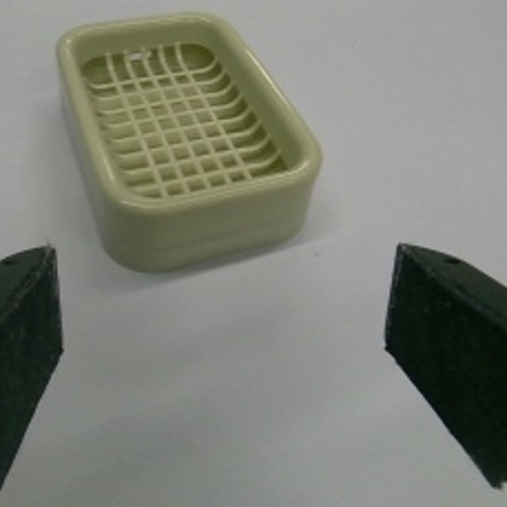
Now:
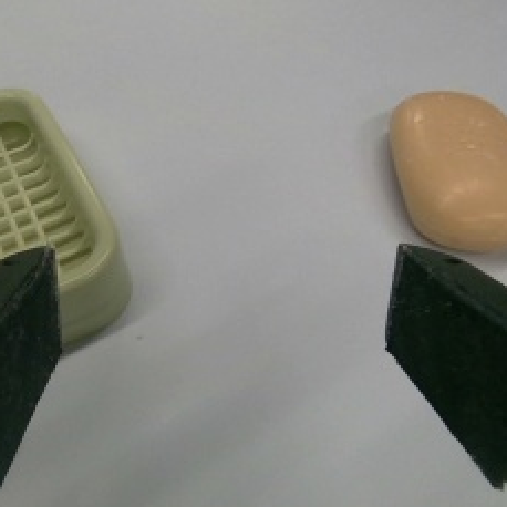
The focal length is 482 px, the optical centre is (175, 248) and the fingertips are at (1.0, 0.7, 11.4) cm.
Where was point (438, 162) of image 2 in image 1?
out of view
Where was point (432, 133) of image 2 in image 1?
out of view
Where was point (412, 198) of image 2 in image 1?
out of view
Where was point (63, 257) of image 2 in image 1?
[253, 168]
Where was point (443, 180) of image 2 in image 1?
out of view
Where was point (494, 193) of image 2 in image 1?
out of view
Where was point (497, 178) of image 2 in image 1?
out of view
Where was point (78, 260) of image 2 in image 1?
[272, 170]
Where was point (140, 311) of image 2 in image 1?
[317, 232]
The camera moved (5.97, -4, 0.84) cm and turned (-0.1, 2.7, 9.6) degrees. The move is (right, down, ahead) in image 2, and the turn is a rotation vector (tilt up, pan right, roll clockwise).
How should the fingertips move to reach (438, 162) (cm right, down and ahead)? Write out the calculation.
In image 1: out of view, so can't triangulate
Depth ≈ 20.4 cm
Right of the camera = (x - centre x) × depth / focal length = (438 - 175) × 20.4 / 482 = 11.1 cm
Down from the camera = (y - centre y) × depth / focal length = (162 - 248) × 20.4 / 482 = -3.6 cm
From the fingertips = (right, down, depth) - fingertips = (11.1, -3.6, 20.4) - (1.0, 0.7, 11.4) = (10.1, -4.3, 9.0) cm
Between the fingers? no
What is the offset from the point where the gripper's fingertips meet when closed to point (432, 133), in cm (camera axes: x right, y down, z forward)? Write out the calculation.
In image 1: out of view, so can't triangulate
Depth ≈ 21.5 cm
Right of the camera ≈ 11.6 cm
Down from the camera ≈ -5.2 cm
From the fingertips = (right, down, depth) - fingertips = (11.6, -5.2, 21.5) - (1.0, 0.7, 11.4) = (10.6, -5.9, 10.1) cm
Between the fingers? no
